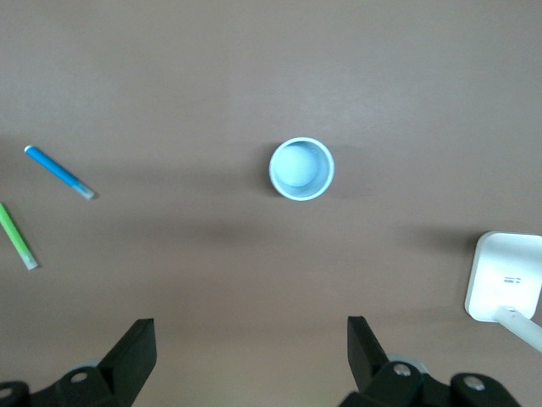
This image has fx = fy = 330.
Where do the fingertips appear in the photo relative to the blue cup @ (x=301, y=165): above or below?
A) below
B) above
A
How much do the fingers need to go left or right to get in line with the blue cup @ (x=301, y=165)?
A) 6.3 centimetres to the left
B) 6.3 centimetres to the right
B
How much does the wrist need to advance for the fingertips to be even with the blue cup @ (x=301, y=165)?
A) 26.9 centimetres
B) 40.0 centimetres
B
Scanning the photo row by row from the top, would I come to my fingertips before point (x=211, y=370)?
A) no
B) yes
B
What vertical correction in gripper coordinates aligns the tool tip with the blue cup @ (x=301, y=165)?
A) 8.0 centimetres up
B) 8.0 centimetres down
A
